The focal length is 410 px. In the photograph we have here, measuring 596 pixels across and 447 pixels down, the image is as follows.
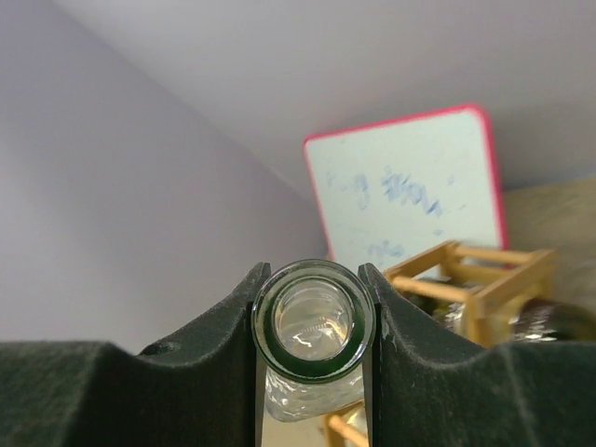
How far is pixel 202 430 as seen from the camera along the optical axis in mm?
63

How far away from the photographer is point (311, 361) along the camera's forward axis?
0.331 ft

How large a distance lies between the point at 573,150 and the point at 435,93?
0.689 ft

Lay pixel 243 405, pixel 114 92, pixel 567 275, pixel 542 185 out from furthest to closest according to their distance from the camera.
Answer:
pixel 114 92 → pixel 542 185 → pixel 567 275 → pixel 243 405

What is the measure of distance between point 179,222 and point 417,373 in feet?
2.61

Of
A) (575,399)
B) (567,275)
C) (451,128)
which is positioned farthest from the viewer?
(567,275)

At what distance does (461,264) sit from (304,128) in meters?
0.41

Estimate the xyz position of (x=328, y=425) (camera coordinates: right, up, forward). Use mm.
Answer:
(30, -198, 391)

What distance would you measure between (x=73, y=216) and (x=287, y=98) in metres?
0.42

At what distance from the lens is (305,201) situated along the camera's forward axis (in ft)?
3.29

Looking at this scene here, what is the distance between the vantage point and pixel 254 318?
0.10m

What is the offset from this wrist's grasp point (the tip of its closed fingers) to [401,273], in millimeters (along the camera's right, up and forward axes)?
(107, -37, 286)

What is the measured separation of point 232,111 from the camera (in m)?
0.80

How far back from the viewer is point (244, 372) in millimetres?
88

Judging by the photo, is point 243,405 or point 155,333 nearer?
point 243,405

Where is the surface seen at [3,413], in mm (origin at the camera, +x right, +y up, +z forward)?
(-23, -15, 32)

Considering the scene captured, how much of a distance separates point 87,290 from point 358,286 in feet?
2.34

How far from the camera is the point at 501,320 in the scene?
356 millimetres

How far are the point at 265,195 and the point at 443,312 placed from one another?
618 mm

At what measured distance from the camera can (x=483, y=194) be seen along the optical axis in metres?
0.46

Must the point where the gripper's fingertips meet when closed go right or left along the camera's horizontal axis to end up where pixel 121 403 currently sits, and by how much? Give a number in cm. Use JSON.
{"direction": "left", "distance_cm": 2.5}

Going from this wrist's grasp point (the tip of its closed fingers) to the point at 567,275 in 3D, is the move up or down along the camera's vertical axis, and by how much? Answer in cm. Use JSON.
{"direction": "down", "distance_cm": 5.1}

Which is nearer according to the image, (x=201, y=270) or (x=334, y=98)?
(x=334, y=98)

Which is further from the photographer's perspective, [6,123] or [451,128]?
[6,123]

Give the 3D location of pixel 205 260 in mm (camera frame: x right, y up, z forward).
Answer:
(-187, -75, 836)

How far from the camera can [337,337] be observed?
106 millimetres

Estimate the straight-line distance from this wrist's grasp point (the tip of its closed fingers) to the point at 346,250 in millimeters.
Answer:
631
